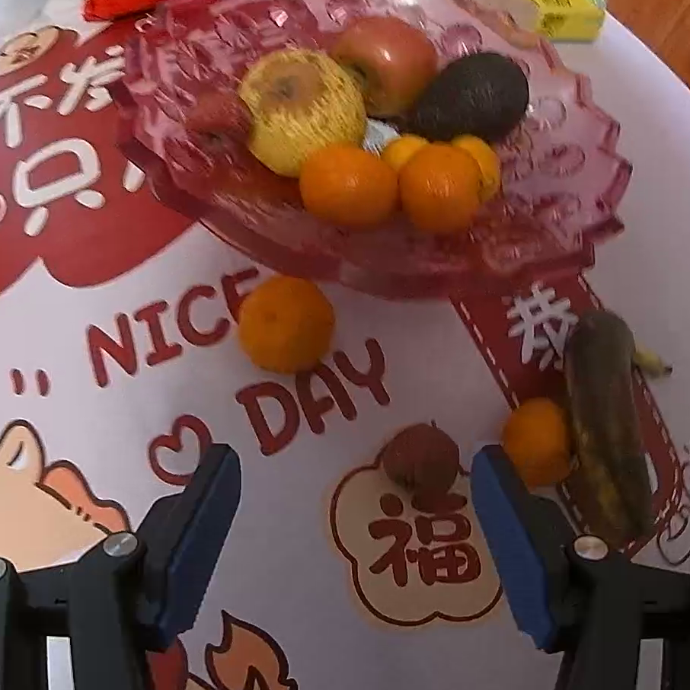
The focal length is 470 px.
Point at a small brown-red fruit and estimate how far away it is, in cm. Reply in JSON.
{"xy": [421, 458], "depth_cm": 17.8}
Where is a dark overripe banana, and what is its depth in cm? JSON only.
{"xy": [608, 429], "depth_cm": 16.5}
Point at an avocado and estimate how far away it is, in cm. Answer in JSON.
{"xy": [471, 97], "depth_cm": 22.7}
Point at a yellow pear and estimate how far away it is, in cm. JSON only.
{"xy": [303, 113], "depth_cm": 20.1}
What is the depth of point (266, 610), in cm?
16.7
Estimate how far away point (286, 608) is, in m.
0.169
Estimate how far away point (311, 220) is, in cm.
20.8
